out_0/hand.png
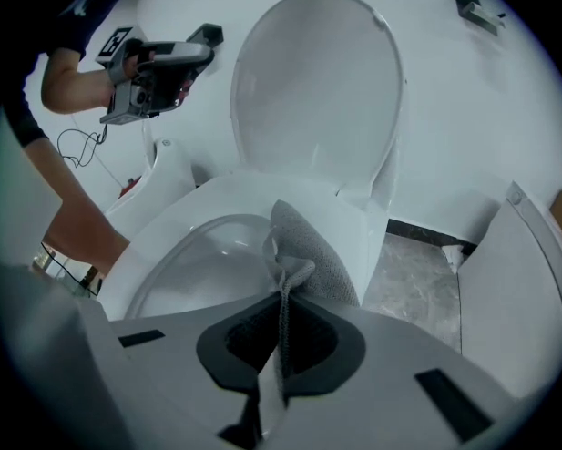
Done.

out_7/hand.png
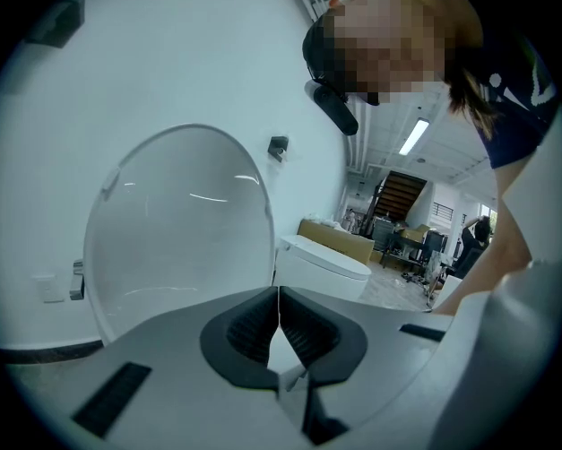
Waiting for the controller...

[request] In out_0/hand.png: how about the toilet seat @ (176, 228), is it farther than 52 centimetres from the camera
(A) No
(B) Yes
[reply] A
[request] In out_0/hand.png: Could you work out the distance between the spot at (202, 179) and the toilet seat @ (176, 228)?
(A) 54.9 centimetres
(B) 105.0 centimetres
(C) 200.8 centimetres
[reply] B
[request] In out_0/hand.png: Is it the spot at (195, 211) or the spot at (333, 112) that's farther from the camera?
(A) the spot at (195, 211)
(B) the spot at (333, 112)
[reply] A
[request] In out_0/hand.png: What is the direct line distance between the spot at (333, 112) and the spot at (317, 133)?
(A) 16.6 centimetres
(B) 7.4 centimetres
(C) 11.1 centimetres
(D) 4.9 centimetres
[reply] D
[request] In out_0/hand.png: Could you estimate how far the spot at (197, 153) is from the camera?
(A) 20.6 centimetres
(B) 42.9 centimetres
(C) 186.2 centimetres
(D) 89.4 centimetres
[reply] D
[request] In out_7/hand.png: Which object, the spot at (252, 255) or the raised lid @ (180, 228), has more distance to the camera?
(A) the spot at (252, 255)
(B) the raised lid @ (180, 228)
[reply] A
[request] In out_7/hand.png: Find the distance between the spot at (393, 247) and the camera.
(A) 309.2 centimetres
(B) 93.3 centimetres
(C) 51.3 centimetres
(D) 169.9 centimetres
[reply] A
